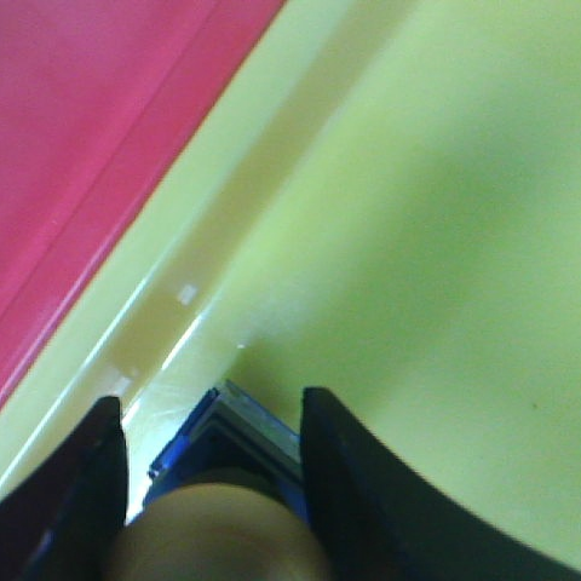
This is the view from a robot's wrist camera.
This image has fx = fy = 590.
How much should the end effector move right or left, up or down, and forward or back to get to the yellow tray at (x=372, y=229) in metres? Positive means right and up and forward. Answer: (0.045, 0.022, 0.072)
